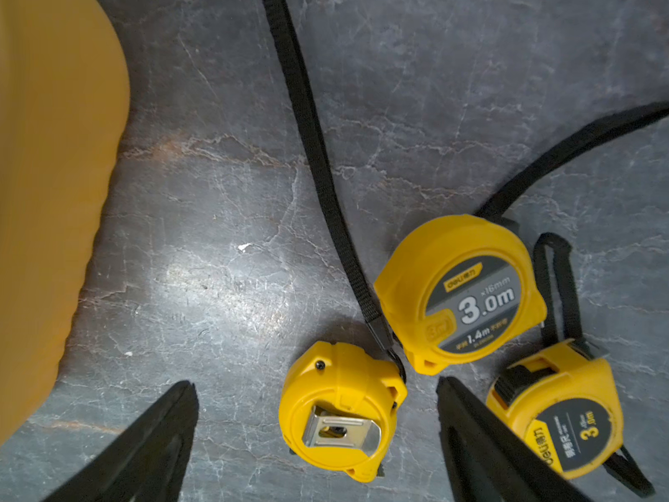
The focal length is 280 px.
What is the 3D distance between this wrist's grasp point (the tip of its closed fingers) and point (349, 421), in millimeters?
48

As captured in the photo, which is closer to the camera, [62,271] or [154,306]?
[62,271]

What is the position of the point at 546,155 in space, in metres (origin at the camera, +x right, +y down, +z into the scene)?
(0.090, -0.038, 0.126)

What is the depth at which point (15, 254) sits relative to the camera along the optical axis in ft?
0.275

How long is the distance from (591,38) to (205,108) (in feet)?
0.540

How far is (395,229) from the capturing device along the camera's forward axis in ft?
0.459

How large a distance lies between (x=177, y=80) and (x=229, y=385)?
0.496 ft

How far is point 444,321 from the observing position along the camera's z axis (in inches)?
4.51

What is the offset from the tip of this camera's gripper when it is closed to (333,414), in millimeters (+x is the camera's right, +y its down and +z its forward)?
(6, 23, 37)

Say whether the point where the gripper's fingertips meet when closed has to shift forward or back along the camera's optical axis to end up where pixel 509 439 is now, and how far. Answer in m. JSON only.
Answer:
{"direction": "back", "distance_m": 0.024}

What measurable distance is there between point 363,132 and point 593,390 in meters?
0.149

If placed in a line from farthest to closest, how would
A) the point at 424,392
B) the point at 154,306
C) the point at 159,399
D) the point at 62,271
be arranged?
1. the point at 424,392
2. the point at 154,306
3. the point at 62,271
4. the point at 159,399

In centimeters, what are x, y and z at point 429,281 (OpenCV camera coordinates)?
(3.5, 1.0, 10.8)

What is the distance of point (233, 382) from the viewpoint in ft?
0.534

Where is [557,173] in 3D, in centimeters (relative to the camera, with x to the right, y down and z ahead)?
(10.1, -3.3, 13.5)

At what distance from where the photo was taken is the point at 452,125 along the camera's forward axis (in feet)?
0.419

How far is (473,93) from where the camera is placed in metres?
0.124

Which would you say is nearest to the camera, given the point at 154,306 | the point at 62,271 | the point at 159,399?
the point at 159,399

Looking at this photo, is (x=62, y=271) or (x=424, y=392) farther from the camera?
(x=424, y=392)

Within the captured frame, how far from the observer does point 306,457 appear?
0.144 meters

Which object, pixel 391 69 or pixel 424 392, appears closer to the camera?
pixel 391 69

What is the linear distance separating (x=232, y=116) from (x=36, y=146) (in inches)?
2.71

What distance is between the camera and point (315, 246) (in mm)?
141

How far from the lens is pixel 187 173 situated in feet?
0.424

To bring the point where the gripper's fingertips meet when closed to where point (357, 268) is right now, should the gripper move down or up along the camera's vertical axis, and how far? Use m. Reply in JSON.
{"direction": "up", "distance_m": 0.040}

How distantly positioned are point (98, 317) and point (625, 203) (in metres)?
0.273

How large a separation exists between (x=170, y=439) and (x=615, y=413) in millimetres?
186
